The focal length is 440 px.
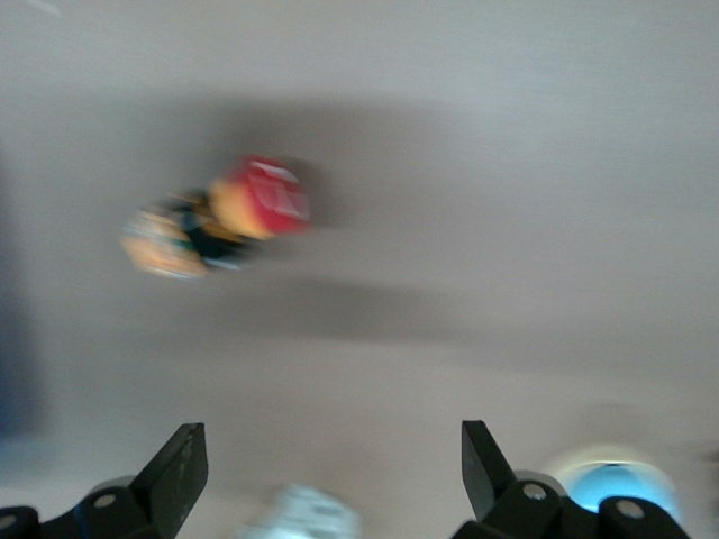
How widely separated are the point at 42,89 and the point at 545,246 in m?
0.267

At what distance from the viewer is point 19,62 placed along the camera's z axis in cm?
21.3

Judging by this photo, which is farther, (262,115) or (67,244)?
(67,244)

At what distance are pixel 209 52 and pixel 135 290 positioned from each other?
138mm

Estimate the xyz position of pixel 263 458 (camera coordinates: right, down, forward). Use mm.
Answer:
(-65, 124, 286)

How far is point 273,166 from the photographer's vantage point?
0.708ft

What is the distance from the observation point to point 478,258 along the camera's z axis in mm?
227

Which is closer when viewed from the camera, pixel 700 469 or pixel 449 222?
pixel 449 222

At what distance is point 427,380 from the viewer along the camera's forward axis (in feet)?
0.834

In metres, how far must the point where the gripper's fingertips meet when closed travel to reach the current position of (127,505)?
0.077

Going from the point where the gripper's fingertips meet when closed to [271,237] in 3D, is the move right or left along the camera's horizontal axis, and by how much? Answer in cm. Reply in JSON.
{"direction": "left", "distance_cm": 3.8}

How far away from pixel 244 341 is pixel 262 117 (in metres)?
0.127

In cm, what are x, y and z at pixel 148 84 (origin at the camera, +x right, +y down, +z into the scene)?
(-10.5, -9.2, 21.2)

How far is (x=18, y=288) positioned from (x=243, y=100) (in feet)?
0.593

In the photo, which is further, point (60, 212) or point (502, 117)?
point (60, 212)

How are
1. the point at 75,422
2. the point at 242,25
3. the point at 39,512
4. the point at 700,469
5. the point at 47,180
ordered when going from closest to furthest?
the point at 242,25 < the point at 47,180 < the point at 700,469 < the point at 75,422 < the point at 39,512

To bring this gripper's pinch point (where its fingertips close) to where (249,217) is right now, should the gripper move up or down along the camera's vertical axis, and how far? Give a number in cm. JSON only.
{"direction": "up", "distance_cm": 8.4}

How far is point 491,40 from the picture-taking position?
0.633 ft

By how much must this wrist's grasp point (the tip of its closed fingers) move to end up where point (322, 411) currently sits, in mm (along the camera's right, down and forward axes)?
(-13, 27, 105)

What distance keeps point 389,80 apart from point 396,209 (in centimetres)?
6.1

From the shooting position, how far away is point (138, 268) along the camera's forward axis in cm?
24.7

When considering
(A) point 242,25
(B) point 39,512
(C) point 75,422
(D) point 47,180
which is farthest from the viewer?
(B) point 39,512

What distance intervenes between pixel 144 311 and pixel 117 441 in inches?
4.17

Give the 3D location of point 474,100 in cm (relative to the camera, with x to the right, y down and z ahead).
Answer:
(5.2, -8.0, 20.2)

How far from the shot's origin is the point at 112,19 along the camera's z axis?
0.666 feet

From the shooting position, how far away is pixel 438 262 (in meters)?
0.229

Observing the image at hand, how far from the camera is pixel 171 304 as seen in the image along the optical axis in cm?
25.3
